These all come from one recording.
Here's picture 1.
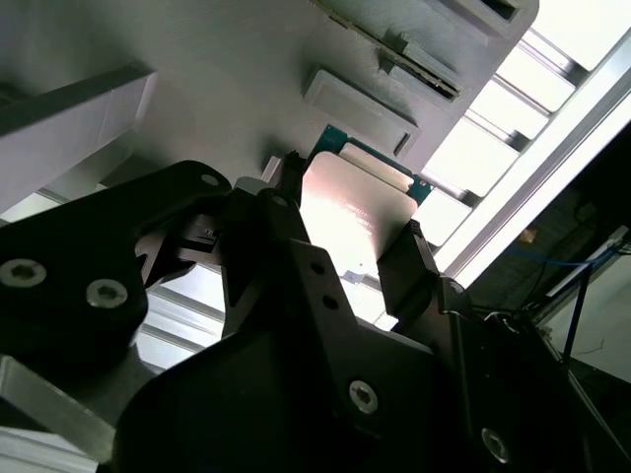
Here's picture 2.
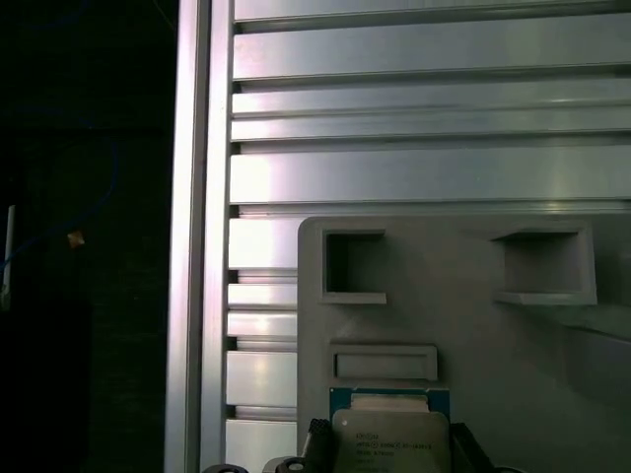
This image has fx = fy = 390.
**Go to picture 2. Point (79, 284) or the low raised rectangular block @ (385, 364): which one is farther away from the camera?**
point (79, 284)

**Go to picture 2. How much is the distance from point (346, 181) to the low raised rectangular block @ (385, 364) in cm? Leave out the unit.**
10.9

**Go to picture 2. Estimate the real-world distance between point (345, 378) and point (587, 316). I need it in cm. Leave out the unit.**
14.5

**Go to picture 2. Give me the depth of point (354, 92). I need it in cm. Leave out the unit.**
24.3

